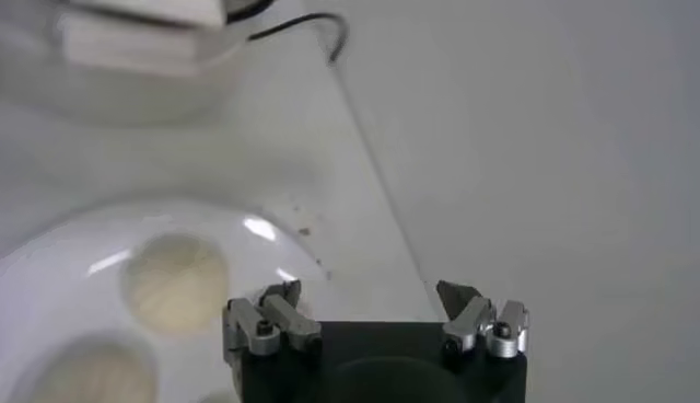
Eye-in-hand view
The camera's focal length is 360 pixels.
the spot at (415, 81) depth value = 47.6 centimetres.
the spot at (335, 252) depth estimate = 44.0 centimetres.
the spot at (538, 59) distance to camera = 35.5 centimetres.
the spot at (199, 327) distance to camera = 31.9 centimetres.
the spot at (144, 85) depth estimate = 39.5 centimetres.
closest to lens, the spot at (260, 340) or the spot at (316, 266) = The spot at (260, 340).
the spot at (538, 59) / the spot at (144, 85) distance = 41.4 centimetres.
